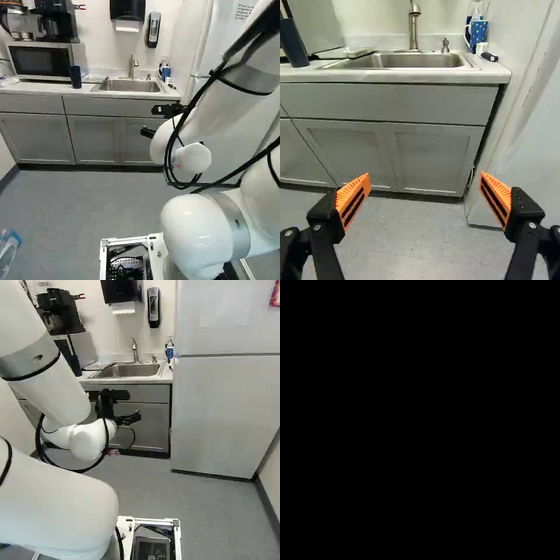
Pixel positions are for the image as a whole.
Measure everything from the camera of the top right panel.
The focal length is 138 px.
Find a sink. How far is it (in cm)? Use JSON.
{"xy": [406, 60], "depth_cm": 83.8}
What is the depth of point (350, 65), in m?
0.65
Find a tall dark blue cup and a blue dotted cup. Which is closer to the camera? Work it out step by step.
Tall dark blue cup: at (290, 42), depth ≈ 51.1 cm
Blue dotted cup: at (479, 35), depth ≈ 71.6 cm
Comparison: 51.1 < 71.6
Answer: tall dark blue cup
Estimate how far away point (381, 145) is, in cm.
69.4
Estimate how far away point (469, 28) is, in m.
0.75
